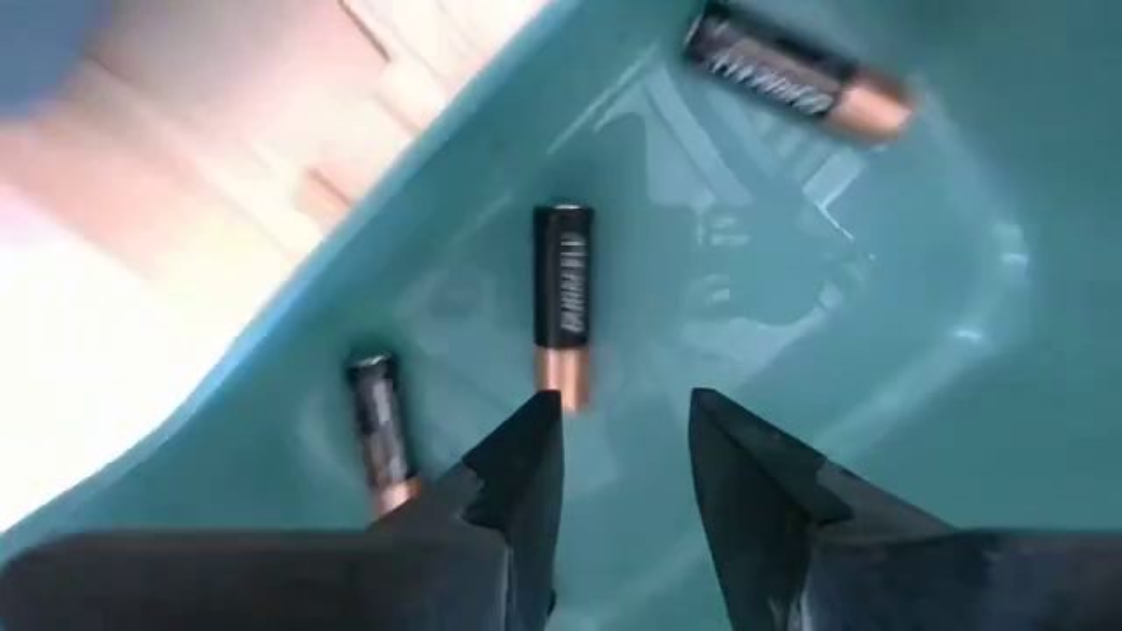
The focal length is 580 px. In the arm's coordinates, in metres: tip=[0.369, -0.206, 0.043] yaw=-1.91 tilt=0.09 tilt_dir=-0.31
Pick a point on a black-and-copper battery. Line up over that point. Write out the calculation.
Black-and-copper battery: pixel (749, 51)
Where the gripper would land: (609, 353)
Error right in the picture: about 0.027 m
Error up in the picture: about 0.069 m
Picture right, in the arm's axes = (cos(yaw), sin(yaw)) = (cos(-1.91), sin(-1.91)) = (-0.333, -0.943)
Picture up, in the arm's axes = (-sin(yaw), cos(yaw)) = (0.943, -0.333)
Move = error right * picture right + error up * picture up = 0.027 * (-0.333, -0.943) + 0.069 * (0.943, -0.333) = (0.056, -0.048) m
Target = tip + move = (0.369, -0.206) + (0.056, -0.048) = (0.425, -0.254) m
Length of the move = sqrt(0.056^2 + (-0.048)^2) = 0.074 m
Lined up before the move (within 0.02 m)? 0.074 >= 0.02, so no
